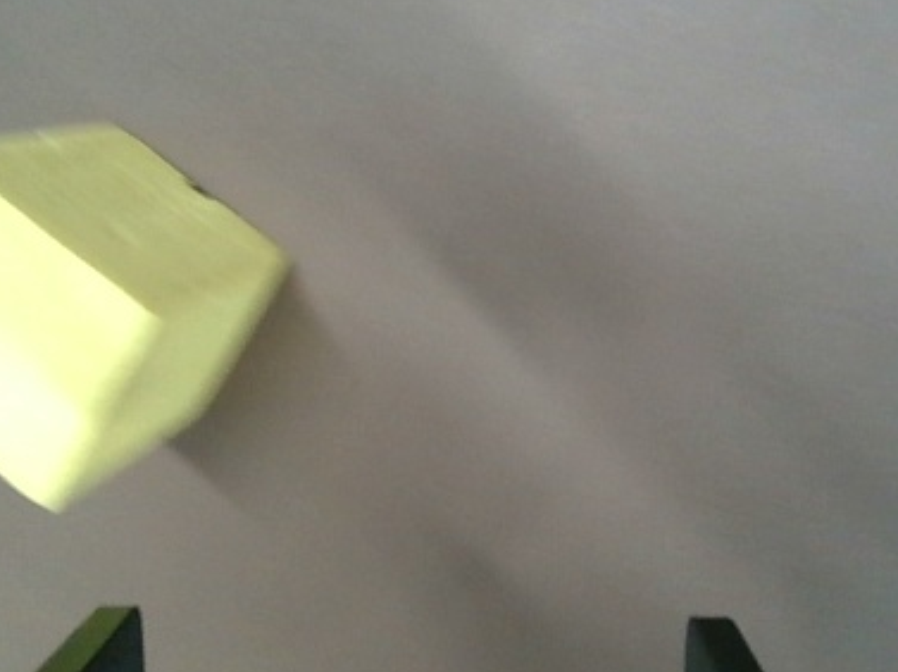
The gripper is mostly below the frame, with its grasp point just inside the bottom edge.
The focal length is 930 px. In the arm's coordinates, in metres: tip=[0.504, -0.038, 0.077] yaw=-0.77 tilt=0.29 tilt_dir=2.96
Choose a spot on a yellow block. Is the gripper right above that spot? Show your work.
Yellow block: pixel (63, 303)
Spot straight below the gripper: (514, 472)
Offset right in the image ~ -0.082 m
Offset up in the image ~ 0.057 m
Image right, in the arm's axes = (cos(yaw), sin(yaw)) = (cos(-0.77), sin(-0.77)) = (0.718, -0.696)
Image up, in the arm's axes = (-sin(yaw), cos(yaw)) = (0.696, 0.718)
Move = offset right * image right + offset up * image up = -0.082 * (0.718, -0.696) + 0.057 * (0.696, 0.718) = (-0.019, 0.098) m
Goal = tip + move = (0.504, -0.038) + (-0.019, 0.098) = (0.485, 0.060) m
Distance to move = sqrt((-0.019)**2 + 0.098**2) = 0.100 m
Lined up (within 0.02 m)? 0.100 >= 0.02, so no
